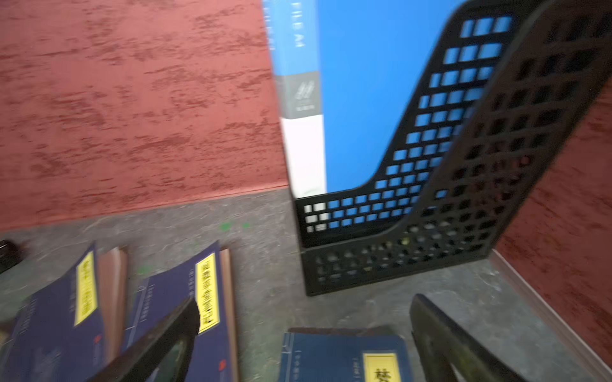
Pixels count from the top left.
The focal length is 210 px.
Question: Could you tell me how far to the left or right the yellow label @ (207, 299) is from the fingers in cm? Digits only. Positive means right.
Answer: -12.3

Question: To center the gripper on the book @ (321, 354), go left or right?
Answer: right

Question: How far does the hand need to go straight ahead to be even with the book @ (321, 354) in cm? Digits only.
Answer: 6.9

Question: how about the book @ (321, 354), up or down from the gripper's centerline in the gripper cam?
Answer: down

Question: how far ahead along the gripper direction is the yellow label @ (207, 299)
(Unit: cm) Digits only.
Answer: 12.4

